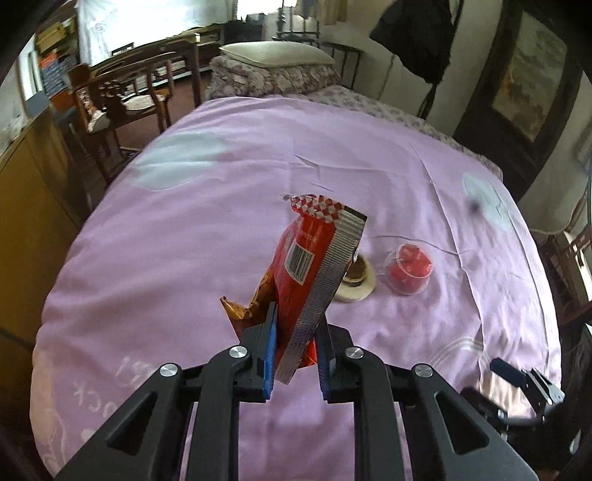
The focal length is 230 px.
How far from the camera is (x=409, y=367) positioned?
0.173m

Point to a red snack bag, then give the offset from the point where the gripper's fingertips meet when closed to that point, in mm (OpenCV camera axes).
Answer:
(315, 266), offset (7, -29, -41)

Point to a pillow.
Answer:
[278, 54]

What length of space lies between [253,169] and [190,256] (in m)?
0.151

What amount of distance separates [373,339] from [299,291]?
133 millimetres

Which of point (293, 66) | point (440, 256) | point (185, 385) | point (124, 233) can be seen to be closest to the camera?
point (185, 385)

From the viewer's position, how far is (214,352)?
17.0 cm

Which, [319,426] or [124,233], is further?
[124,233]

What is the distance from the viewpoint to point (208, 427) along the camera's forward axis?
4.2 cm

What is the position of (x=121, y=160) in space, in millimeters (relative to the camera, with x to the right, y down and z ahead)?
(-1160, -604, 1067)

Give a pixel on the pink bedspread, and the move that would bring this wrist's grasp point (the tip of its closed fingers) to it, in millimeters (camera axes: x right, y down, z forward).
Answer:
(222,207), offset (-87, -87, 121)

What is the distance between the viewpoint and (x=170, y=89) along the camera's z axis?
171.0 cm

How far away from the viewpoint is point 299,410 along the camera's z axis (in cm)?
15.1

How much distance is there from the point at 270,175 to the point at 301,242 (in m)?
0.219

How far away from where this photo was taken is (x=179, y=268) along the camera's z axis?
0.672 feet

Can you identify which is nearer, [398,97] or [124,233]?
[124,233]

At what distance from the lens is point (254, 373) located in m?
0.070

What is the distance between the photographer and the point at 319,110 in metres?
0.440

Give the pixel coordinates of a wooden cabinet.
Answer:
(30, 207)

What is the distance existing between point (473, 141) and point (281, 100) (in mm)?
1163

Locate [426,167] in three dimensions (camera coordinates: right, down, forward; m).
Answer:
(0.243, -0.160, 0.356)
